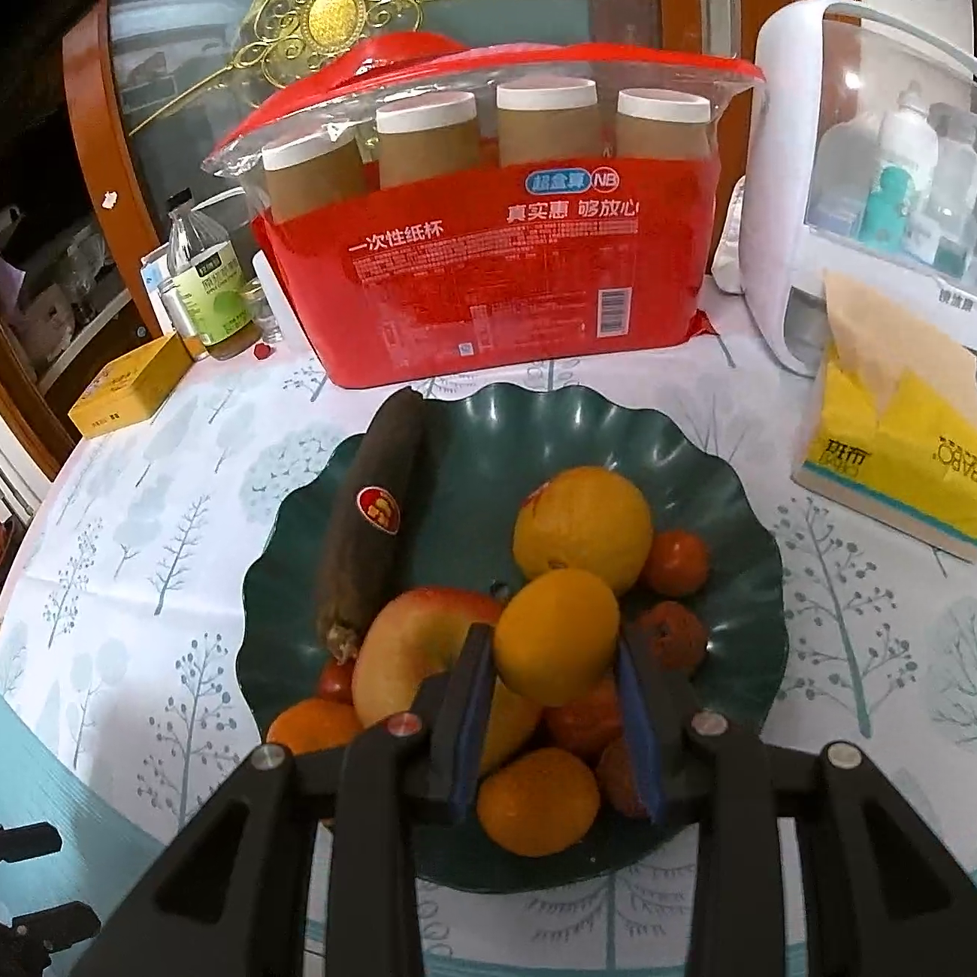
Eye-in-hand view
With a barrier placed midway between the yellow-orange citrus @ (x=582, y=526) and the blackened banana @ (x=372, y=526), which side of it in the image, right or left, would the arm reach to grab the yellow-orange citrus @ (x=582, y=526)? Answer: right
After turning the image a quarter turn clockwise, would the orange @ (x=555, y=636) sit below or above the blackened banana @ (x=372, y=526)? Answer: below
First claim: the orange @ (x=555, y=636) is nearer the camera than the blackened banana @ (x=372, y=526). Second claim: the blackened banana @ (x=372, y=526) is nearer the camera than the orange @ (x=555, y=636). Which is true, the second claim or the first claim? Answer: the first claim
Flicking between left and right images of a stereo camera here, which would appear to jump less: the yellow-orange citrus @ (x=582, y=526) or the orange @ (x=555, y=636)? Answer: the yellow-orange citrus
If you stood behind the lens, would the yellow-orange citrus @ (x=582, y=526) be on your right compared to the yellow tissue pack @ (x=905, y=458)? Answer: no
